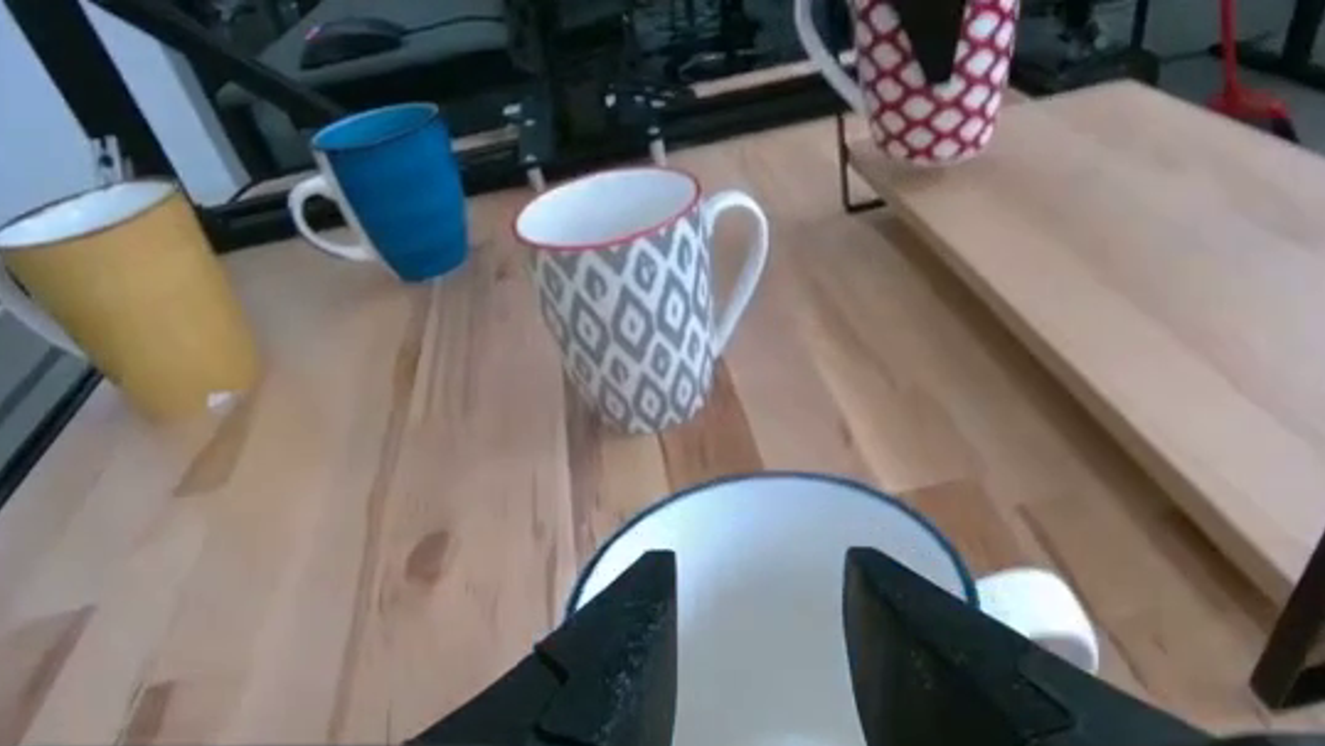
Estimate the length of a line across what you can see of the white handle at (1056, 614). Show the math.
Real size ≈ 2.5 cm
Edge pixels: (990, 576), (1094, 637)
Size in the image = √((1094 − 990)² + (637 − 576)²) = 121 px
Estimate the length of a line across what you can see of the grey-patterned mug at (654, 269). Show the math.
Real size ≈ 11.8 cm
Edge pixels: (622, 171), (701, 407)
Size in the image = √((701 − 622)² + (407 − 171)²) = 249 px
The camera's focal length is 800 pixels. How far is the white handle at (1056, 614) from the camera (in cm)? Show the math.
Distance = focal length × real size / size in the image = 800 × 2.5 / 121 = 16.5 cm
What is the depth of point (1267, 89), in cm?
264.1
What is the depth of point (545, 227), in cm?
36.9
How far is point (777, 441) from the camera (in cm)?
37.0
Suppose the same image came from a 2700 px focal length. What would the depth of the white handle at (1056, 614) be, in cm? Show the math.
Distance = focal length × real size / size in the image = 2700 × 2.5 / 121 = 55.8 cm
